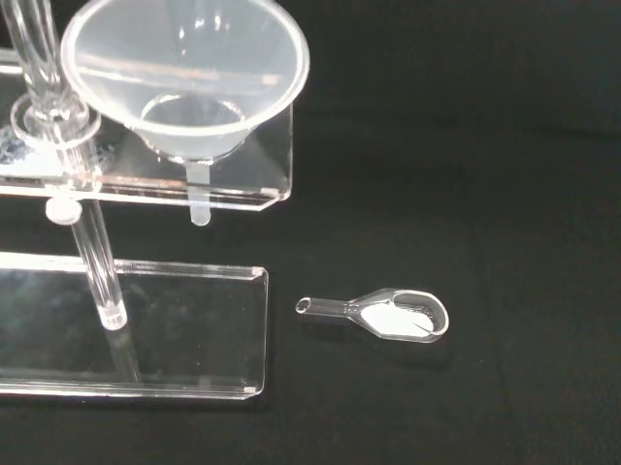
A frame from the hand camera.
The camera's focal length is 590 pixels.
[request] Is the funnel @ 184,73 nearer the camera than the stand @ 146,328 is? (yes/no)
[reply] Yes.
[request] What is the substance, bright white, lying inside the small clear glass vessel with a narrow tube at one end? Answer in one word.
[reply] Powder
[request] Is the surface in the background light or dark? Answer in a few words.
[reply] It is dark.
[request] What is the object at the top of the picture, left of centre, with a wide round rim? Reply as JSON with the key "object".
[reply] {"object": "plastic funnel"}
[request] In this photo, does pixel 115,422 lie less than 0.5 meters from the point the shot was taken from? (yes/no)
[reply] Yes.
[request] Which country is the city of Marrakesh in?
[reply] Marrakesh is in Morocco.
